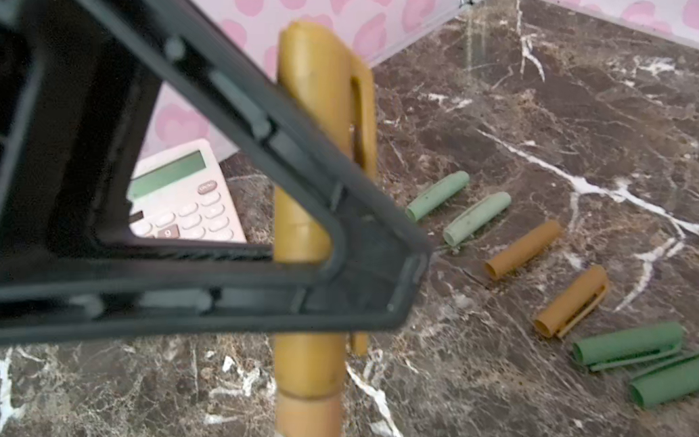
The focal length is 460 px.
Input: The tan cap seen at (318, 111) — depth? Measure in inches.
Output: 2.9 inches.
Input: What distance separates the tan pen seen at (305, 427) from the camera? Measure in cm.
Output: 7.8 centimetres.
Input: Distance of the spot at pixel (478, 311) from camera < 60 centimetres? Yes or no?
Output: Yes.
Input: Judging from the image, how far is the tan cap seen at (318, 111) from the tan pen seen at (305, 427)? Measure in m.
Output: 0.050 metres.
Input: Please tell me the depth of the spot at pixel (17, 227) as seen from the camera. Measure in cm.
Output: 6.6 centimetres.
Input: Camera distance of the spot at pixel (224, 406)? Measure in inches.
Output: 11.8 inches.
